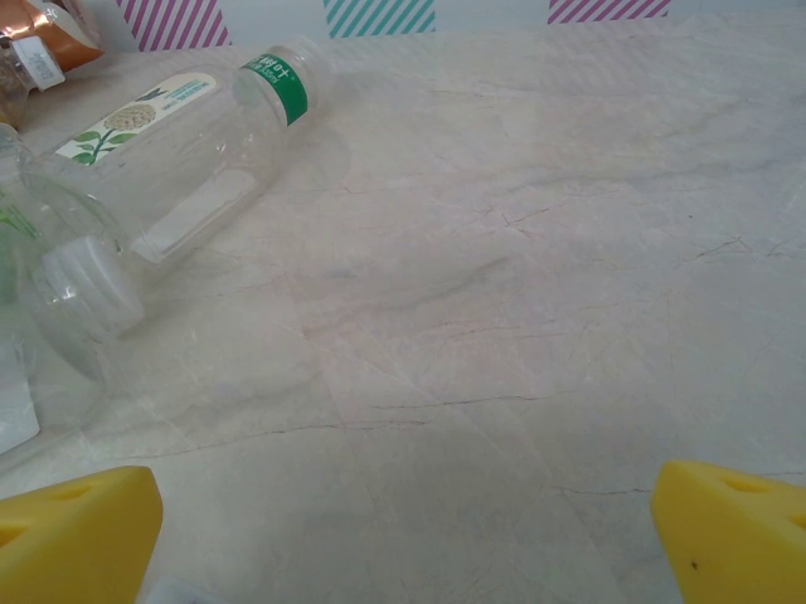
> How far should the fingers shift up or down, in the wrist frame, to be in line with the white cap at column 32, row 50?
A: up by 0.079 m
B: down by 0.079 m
A
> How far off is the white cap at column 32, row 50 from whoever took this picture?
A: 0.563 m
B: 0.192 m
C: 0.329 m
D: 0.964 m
C
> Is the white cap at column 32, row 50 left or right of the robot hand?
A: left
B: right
A
